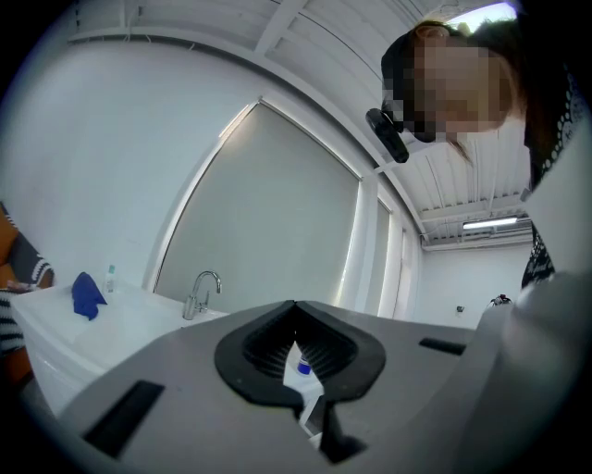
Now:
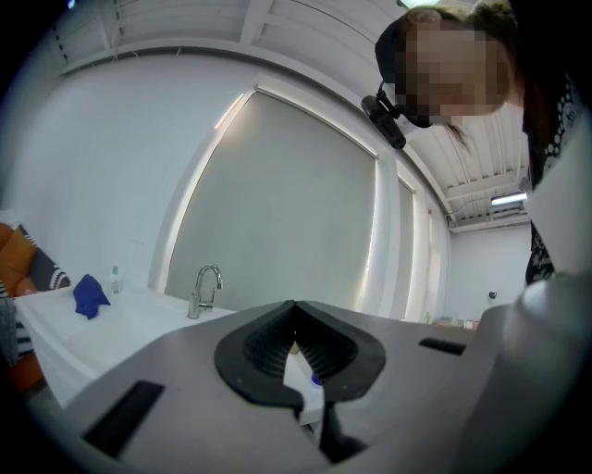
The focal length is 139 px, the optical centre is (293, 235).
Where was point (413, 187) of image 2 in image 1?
[391, 208]
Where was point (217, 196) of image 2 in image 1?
[214, 203]
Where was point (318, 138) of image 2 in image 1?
[311, 156]
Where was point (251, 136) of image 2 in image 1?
[250, 148]
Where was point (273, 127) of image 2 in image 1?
[271, 141]
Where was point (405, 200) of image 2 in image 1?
[382, 219]
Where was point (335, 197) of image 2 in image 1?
[320, 213]
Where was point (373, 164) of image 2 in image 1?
[356, 185]
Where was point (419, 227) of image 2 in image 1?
[392, 244]
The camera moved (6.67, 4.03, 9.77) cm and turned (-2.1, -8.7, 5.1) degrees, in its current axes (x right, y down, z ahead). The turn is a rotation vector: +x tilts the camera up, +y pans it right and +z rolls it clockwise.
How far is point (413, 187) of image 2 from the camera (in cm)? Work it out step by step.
Match in image 1: (391, 208)
Lens distortion: too large to triangulate
Estimated depth ≈ 181.6 cm
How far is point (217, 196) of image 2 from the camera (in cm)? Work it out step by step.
Match in image 1: (214, 203)
Lens distortion: too large to triangulate
Estimated depth ≈ 78.3 cm
